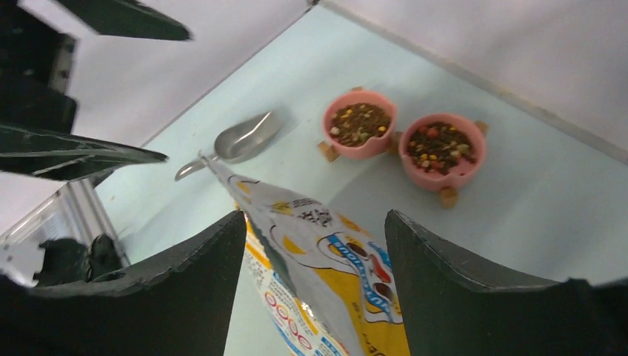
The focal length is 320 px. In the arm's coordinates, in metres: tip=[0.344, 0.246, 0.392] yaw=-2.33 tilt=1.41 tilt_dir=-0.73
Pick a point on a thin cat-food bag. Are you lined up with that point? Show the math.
Thin cat-food bag: at (330, 262)
Spot straight below the gripper: (374, 315)
Offset right in the picture ≈ -0.016 m
Offset up in the picture ≈ 0.011 m
Picture right, in the arm's axes = (cos(yaw), sin(yaw)) = (cos(-2.33), sin(-2.33)) = (-0.688, -0.725)
Picture up, in the arm's axes = (-sin(yaw), cos(yaw)) = (0.725, -0.688)
Move = offset right × picture right + offset up × picture up = -0.016 × (-0.688, -0.725) + 0.011 × (0.725, -0.688) = (0.019, 0.004) m
New position = tip + move = (0.344, 0.246) + (0.019, 0.004) = (0.363, 0.250) m
Distance to move = √(0.019² + 0.004²) = 0.019 m
Lined up (within 0.02 m)? 0.019 < 0.02, so yes
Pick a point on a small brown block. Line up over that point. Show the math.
Small brown block: at (328, 151)
Spot straight below the gripper: (374, 315)
Offset right in the picture ≈ -0.055 m
Offset up in the picture ≈ 0.268 m
Picture right, in the arm's axes = (cos(yaw), sin(yaw)) = (cos(-2.33), sin(-2.33)) = (-0.688, -0.725)
Picture up, in the arm's axes = (-sin(yaw), cos(yaw)) = (0.725, -0.688)
Move = offset right × picture right + offset up × picture up = -0.055 × (-0.688, -0.725) + 0.268 × (0.725, -0.688) = (0.232, -0.145) m
New position = tip + move = (0.344, 0.246) + (0.232, -0.145) = (0.576, 0.101) m
Distance to move = √(0.232² + (-0.145)²) = 0.274 m
Lined up before the move (within 0.02 m)? 0.274 ≥ 0.02, so no
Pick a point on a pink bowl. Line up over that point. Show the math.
Pink bowl: at (430, 181)
Spot straight below the gripper: (374, 315)
Offset right in the picture ≈ 0.105 m
Offset up in the picture ≈ 0.177 m
Picture right, in the arm's axes = (cos(yaw), sin(yaw)) = (cos(-2.33), sin(-2.33)) = (-0.688, -0.725)
Picture up, in the arm's axes = (-sin(yaw), cos(yaw)) = (0.725, -0.688)
Move = offset right × picture right + offset up × picture up = 0.105 × (-0.688, -0.725) + 0.177 × (0.725, -0.688) = (0.056, -0.198) m
New position = tip + move = (0.344, 0.246) + (0.056, -0.198) = (0.400, 0.048) m
Distance to move = √(0.056² + (-0.198)²) = 0.206 m
Lined up before the move (within 0.02 m)? 0.206 ≥ 0.02, so no
